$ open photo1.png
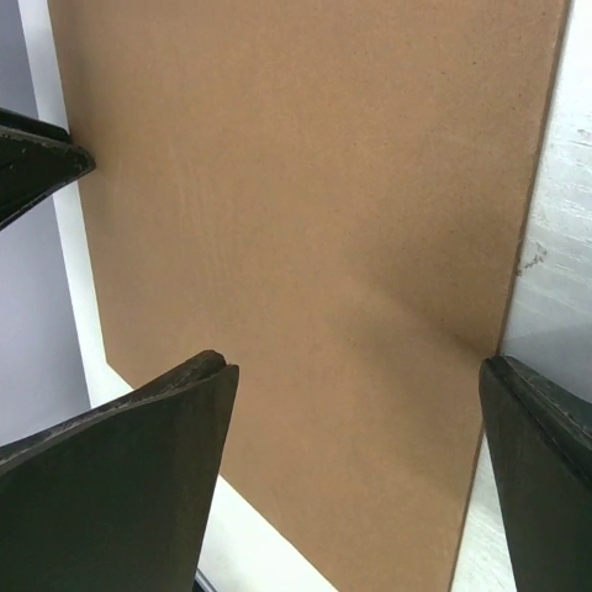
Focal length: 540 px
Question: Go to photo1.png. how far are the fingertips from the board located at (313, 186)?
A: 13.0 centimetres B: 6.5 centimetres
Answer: B: 6.5 centimetres

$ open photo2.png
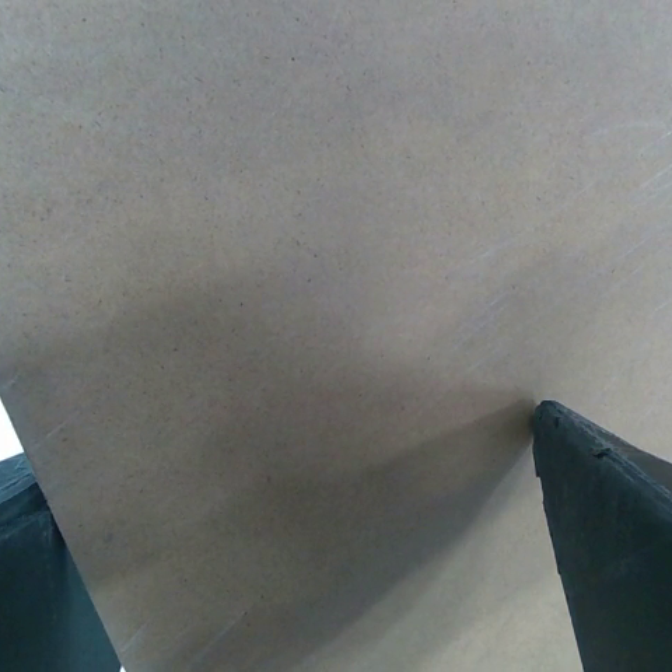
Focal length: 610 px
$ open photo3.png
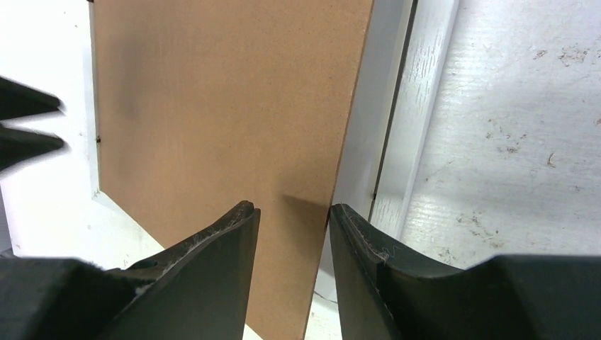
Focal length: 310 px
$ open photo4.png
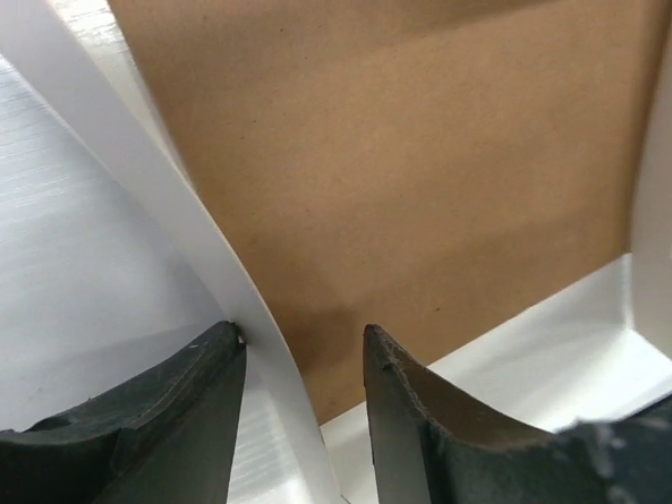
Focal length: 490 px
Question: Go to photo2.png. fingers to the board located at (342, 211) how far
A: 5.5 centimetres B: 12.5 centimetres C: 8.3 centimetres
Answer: A: 5.5 centimetres

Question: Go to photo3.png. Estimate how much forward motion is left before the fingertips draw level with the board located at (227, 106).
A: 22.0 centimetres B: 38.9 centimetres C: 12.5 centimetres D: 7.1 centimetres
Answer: D: 7.1 centimetres

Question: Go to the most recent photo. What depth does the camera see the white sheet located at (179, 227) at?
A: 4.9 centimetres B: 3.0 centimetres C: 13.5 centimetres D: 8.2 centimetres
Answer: C: 13.5 centimetres

